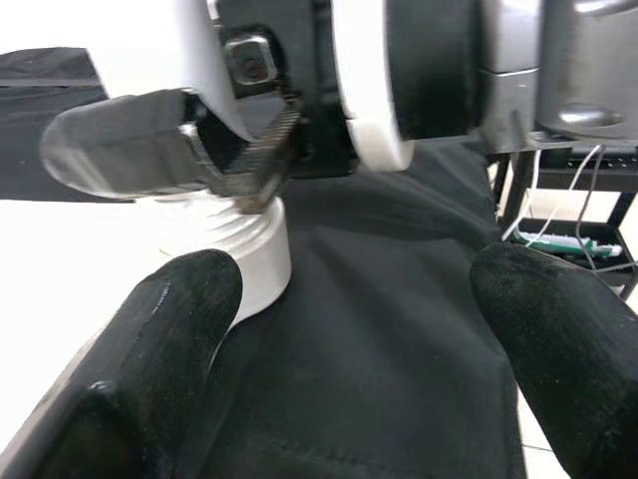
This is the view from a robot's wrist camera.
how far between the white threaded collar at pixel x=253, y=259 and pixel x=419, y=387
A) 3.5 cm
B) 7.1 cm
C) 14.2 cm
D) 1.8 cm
B
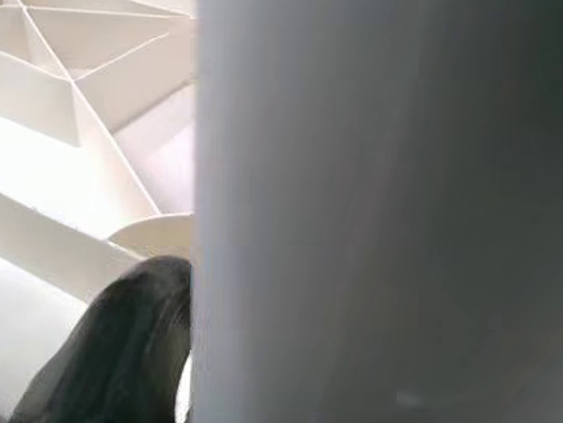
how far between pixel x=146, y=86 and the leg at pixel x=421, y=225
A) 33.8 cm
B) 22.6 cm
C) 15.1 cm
B
